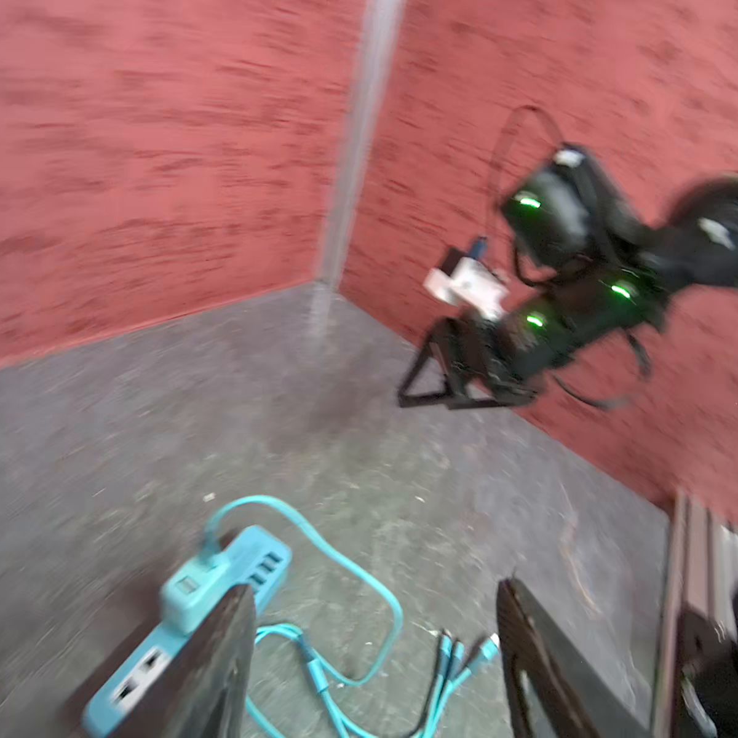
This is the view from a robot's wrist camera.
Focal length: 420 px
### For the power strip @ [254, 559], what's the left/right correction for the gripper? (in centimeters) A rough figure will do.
left by 10 centimeters

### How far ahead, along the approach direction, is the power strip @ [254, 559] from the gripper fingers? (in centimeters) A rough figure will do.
18 centimeters

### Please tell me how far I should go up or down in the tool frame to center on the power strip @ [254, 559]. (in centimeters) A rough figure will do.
down by 21 centimeters

